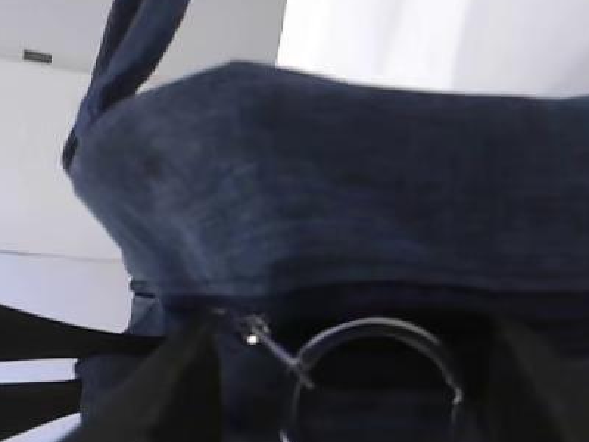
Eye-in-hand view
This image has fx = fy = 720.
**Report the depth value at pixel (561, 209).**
13.4 cm.

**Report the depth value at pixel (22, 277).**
206.3 cm.

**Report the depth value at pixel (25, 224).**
208.8 cm.

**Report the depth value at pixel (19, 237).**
208.9 cm.

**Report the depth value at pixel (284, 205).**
12.4 cm.

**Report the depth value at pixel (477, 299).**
13.0 cm.

